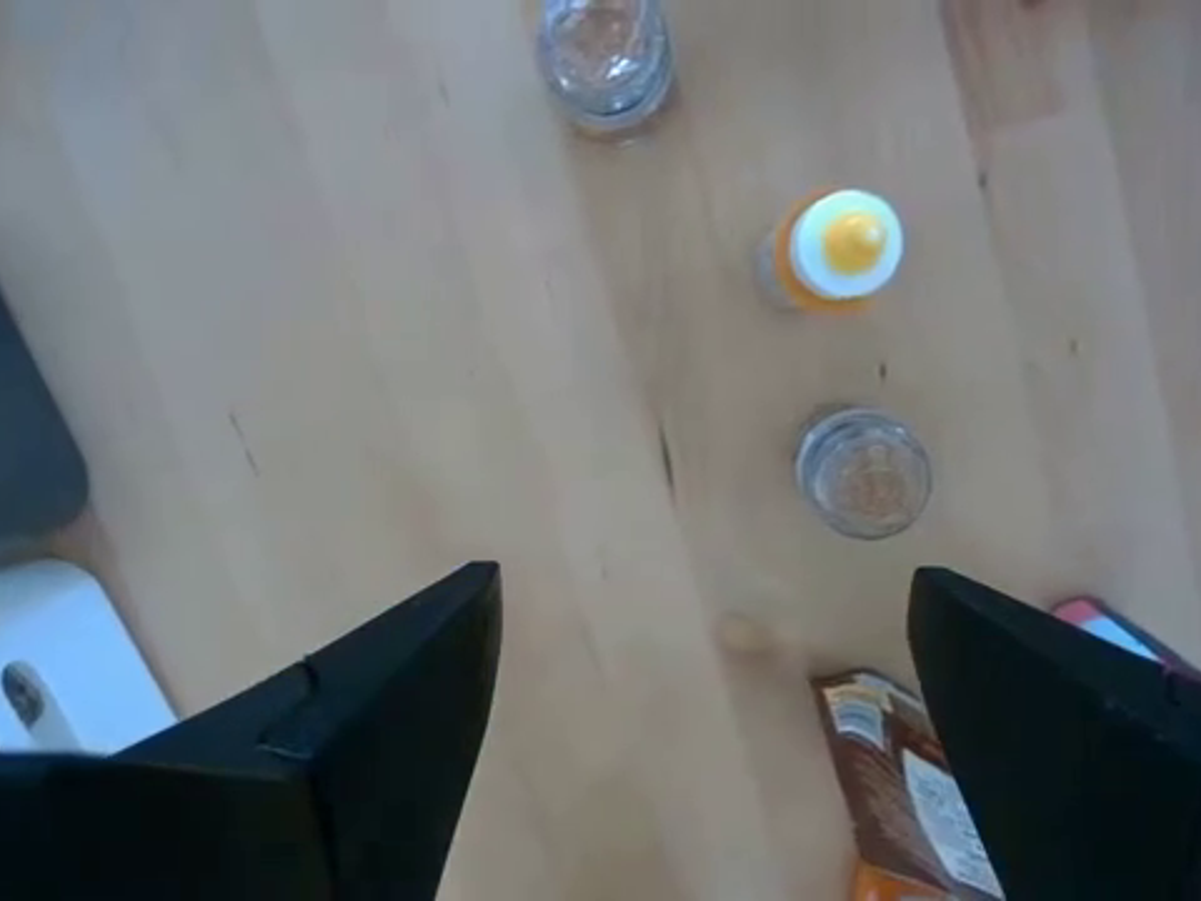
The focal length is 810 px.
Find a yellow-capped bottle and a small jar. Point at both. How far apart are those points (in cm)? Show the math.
Yellow-capped bottle: at (834, 249), depth ≈ 20.4 cm
Small jar: at (861, 464), depth ≈ 25.4 cm
Difference in the image plane ≈ 5.9 cm
Depth difference = 25.4 − 20.4 = 5.0 cm
Straight-line distance = √(difference in the image plane² + depth difference²) = √(5.9² + 5.0²) = 7.7 cm
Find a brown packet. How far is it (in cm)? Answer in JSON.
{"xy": [924, 854], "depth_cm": 22.6}
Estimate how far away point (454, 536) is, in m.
0.33
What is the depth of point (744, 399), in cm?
31.1
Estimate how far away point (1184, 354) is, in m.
0.30
